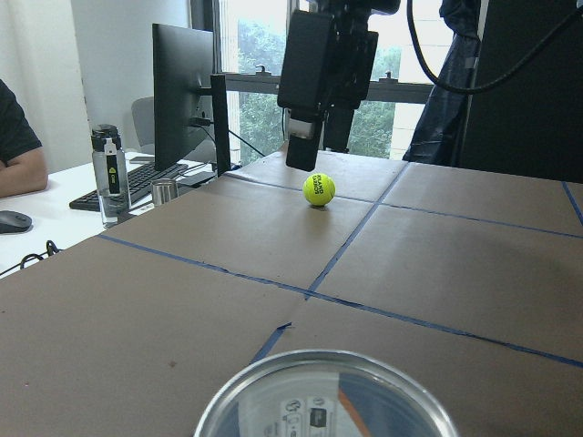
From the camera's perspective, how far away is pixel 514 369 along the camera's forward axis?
45.8 centimetres

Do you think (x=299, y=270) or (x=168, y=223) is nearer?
(x=299, y=270)

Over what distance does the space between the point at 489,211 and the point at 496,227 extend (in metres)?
0.082

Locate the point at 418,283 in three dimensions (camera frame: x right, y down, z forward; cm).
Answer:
(18.6, 9.2, 62.1)

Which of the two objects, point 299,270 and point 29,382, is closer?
point 29,382

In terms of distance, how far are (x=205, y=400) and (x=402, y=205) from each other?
64.3 centimetres

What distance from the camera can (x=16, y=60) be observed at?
6.970 feet

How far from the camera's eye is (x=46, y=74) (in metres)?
2.115

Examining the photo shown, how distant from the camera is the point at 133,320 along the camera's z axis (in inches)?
20.52

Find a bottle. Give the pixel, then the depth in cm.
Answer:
[108, 173], 94.2 cm

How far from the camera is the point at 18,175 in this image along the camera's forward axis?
3.822ft

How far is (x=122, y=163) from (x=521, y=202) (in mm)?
909

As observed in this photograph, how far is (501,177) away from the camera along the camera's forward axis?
3.785 feet

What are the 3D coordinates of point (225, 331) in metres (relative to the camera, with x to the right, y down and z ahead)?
(-0.079, 0.132, 0.505)

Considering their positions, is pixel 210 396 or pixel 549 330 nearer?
pixel 210 396

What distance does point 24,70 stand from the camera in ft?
7.021

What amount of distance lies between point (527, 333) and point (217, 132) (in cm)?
93.9

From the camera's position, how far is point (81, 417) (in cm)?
38.5
